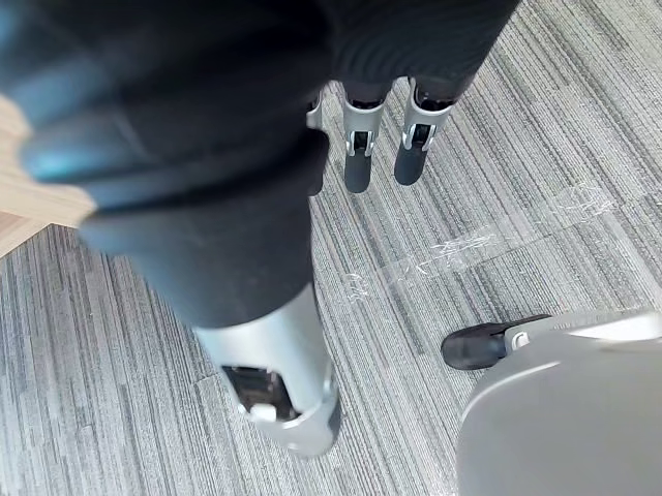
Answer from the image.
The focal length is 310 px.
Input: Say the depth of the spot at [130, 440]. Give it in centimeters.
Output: About 75.2 centimeters.
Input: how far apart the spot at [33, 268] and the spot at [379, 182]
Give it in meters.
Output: About 1.075 meters.
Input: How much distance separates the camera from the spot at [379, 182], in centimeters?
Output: About 62.2 centimeters.
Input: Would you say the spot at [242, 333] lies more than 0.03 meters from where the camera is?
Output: Yes.
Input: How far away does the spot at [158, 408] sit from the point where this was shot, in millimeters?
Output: About 737 millimeters.
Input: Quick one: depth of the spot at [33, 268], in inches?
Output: About 38.2 inches.
